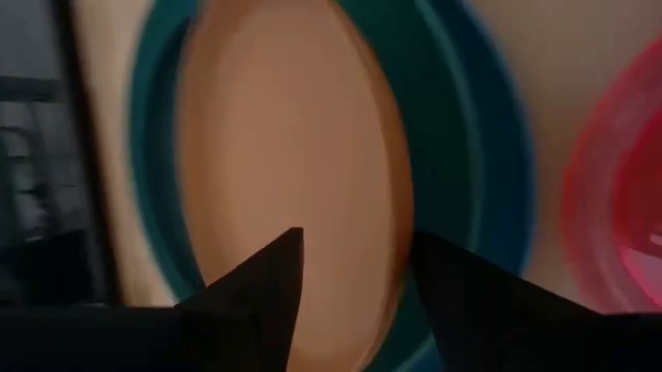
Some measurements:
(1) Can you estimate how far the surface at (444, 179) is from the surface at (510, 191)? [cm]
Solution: About 2.6 cm apart.
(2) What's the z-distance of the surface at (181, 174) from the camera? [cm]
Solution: 21.9 cm or so.
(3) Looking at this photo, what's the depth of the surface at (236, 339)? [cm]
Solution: It's about 4.9 cm away.
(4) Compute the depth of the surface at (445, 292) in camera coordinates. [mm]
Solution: It's 82 mm away.
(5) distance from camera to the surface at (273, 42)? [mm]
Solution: Estimated at 160 mm.
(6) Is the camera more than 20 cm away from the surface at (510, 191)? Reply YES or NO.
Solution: NO
